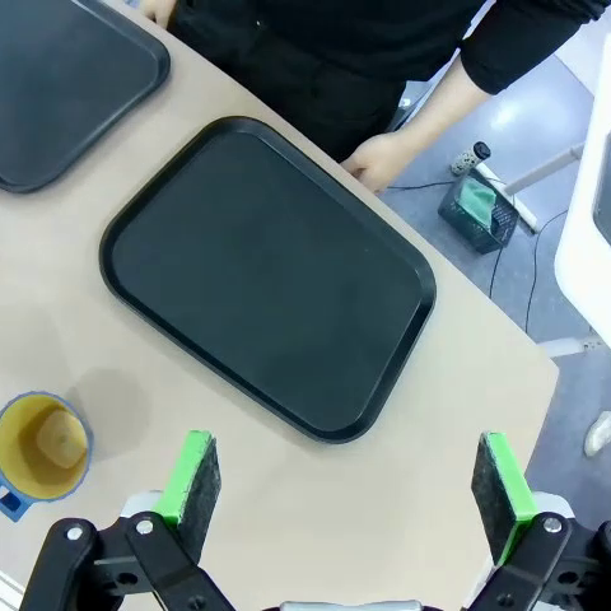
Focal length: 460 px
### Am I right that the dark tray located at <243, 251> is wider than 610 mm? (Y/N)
N

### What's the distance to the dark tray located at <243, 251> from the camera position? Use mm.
Approx. 481 mm

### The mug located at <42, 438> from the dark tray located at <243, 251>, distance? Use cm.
Approx. 28.1 cm

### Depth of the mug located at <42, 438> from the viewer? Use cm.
Approx. 34.7 cm

